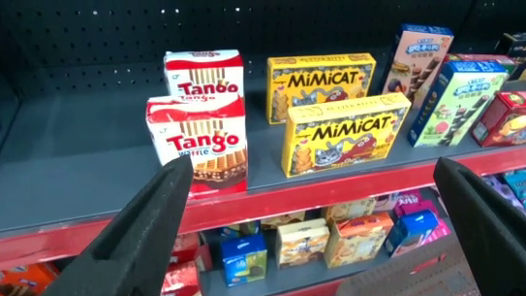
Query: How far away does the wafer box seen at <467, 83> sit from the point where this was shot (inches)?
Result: Roughly 17.9 inches.
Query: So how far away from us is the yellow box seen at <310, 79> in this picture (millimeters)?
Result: Roughly 513 millimeters.
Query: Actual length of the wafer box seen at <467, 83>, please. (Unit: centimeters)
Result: Roughly 14.7 centimeters.
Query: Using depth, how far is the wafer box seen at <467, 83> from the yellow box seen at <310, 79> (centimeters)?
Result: That's roughly 23.0 centimeters.
